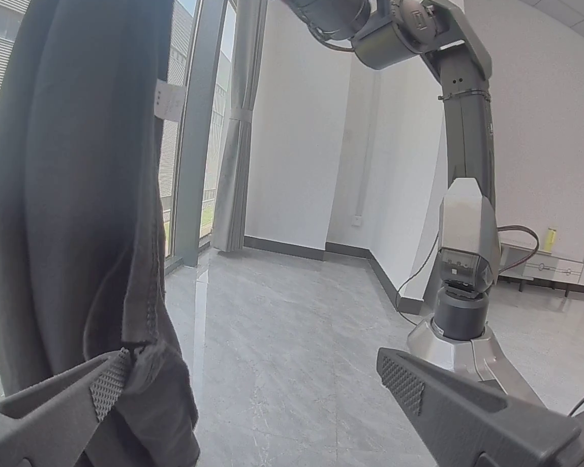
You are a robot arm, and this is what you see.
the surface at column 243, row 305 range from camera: 1.23 metres.
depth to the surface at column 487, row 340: 0.36 metres.
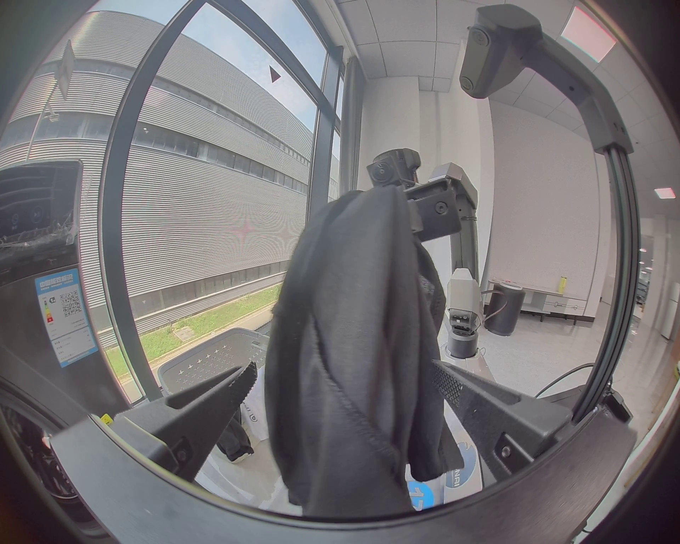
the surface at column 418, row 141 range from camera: 1.73 metres.
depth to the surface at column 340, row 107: 1.48 metres.
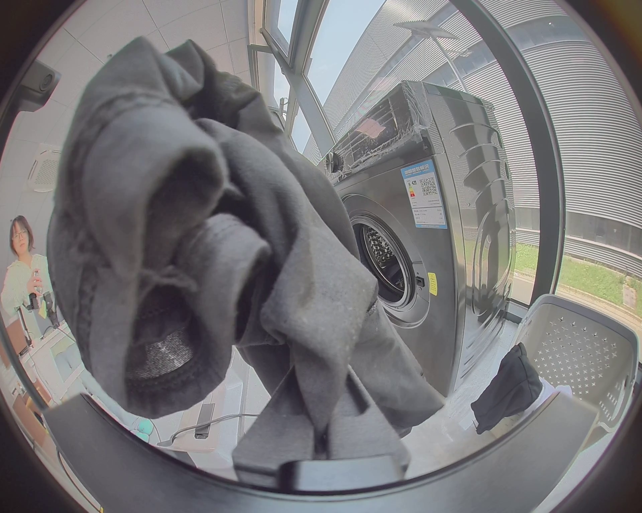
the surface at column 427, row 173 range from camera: 0.23 metres.
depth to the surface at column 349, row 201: 0.51 metres.
